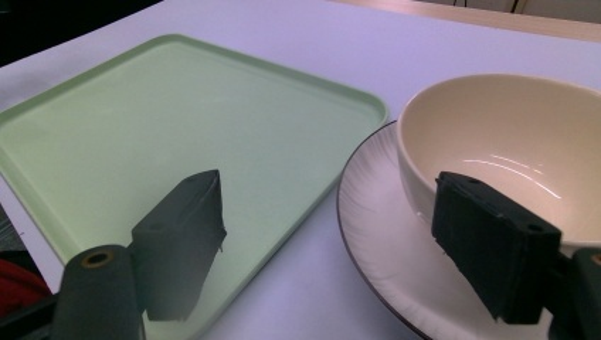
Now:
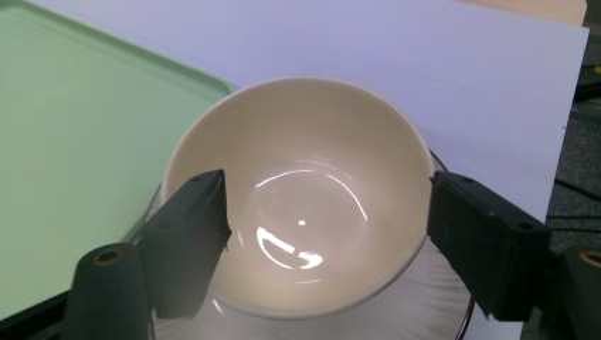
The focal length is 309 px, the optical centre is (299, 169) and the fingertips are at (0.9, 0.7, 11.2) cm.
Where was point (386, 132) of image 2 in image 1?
[589, 120]
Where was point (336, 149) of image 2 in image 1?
[524, 141]
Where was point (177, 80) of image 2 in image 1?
[327, 95]
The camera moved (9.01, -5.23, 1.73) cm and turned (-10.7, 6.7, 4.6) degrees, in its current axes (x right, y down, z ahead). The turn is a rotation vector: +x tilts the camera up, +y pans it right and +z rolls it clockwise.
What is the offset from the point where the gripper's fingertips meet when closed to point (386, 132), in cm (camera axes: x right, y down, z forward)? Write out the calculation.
Same point in image 1: (589, 120)
Lens distortion: small
Without the rotation = (589, 120) rotated by (10.7, -6.7, -4.6) degrees = (533, 45)
Shift in x = 533 - 386 = 147 px
Pixels from centre = 533 - 299 = 234 px
Depth = (focal length * move right - pixels from centre * move ahead) / shift = (309 * 9.01 - 234 * 1.73) / 147 = (2784.09 - 404.82) / 147 = 2379.27 / 147 = 16.2 cm
Right of the camera = (x - centre x) * depth / focal length = (386 - 299) * 16.2 / 309 = 4.6 cm
Down from the camera = (y - centre y) * depth / focal length = (132 - 169) * 16.2 / 309 = -1.9 cm
Offset = (right, down, depth) - fingertips = (4.6, -1.9, 16.2) - (0.9, 0.7, 11.2) = (3.7, -2.6, 5.0) cm
Between the fingers? no
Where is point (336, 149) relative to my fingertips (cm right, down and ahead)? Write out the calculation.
Same point in image 1: (524, 141)
Lens distortion: small
Without the rotation = (524, 141) rotated by (10.7, -6.7, -4.6) degrees = (475, 69)
Shift in x = 475 - 336 = 139 px
Pixels from centre = 475 - 299 = 176 px
Depth = (focal length * move right - pixels from centre * move ahead) / shift = (309 * 9.01 - 176 * 1.73) / 139 = (2784.09 - 304.48) / 139 = 2479.61 / 139 = 17.8 cm
Right of the camera = (x - centre x) * depth / focal length = (336 - 299) * 17.8 / 309 = 2.1 cm
Down from the camera = (y - centre y) * depth / focal length = (149 - 169) * 17.8 / 309 = -1.2 cm
Offset = (right, down, depth) - fingertips = (2.1, -1.2, 17.8) - (0.9, 0.7, 11.2) = (1.2, -1.9, 6.6) cm
Between the fingers? no
